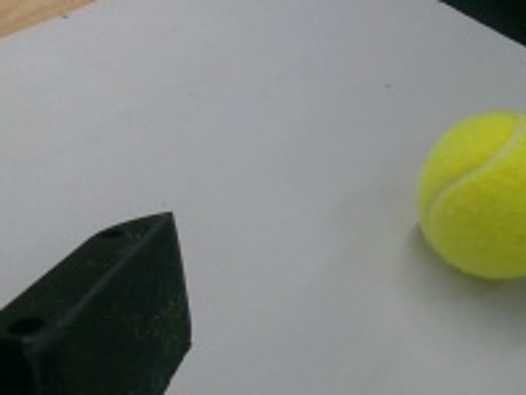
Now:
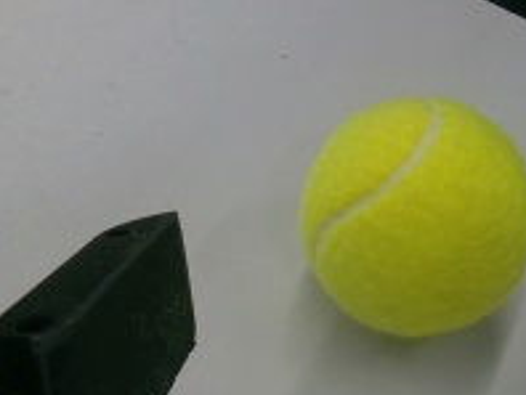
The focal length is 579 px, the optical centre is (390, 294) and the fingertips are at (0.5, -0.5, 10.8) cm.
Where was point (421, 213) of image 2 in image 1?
[510, 181]
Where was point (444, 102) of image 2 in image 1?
out of view
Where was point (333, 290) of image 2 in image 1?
[438, 237]
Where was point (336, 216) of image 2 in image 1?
[451, 182]
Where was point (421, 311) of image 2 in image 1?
[503, 251]
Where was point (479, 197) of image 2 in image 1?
out of view
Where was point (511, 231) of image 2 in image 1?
out of view
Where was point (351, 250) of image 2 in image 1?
[461, 204]
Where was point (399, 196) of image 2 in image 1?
[496, 169]
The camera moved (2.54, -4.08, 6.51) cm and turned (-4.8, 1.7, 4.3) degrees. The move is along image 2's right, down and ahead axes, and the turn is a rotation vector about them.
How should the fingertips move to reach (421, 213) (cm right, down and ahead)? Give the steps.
Same point in image 1: (510, 181)
Lens distortion: small
Without the rotation = (510, 181) rotated by (4.8, -1.7, -4.3) degrees = (484, 122)
Disparity in y = 122 - 213 = -91 px
Pixels from centre = 122 - 294 = -172 px
Depth = (focal length * move down - pixels from centre * move ahead) / disparity = (579 * (-4.08) - (-172) * 6.51) / (-91) = (-2362.32 - (-1119.72)) / (-91) = -1242.6 / (-91) = 13.7 cm
Right of the camera = (x - centre x) * depth / focal length = (421 - 390) * 13.7 / 579 = 0.7 cm
Down from the camera = (y - centre y) * depth / focal length = (213 - 294) * 13.7 / 579 = -1.9 cm
From the fingertips = (right, down, depth) - fingertips = (0.7, -1.9, 13.7) - (0.5, -0.5, 10.8) = (0.2, -1.4, 2.9) cm
Would the fingertips close on that exact spot? no
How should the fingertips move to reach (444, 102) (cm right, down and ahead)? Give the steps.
Same point in image 1: out of view, so can't triangulate
Depth by eye ≈ 15.1 cm
Right of the camera = (x - centre x) * depth / focal length = (444 - 390) * 15.1 / 579 = 1.4 cm
Down from the camera = (y - centre y) * depth / focal length = (102 - 294) * 15.1 / 579 = -5.0 cm
From the fingertips = (right, down, depth) - fingertips = (1.4, -5.0, 15.1) - (0.5, -0.5, 10.8) = (0.9, -4.5, 4.3) cm
Would the fingertips close on that exact spot? no
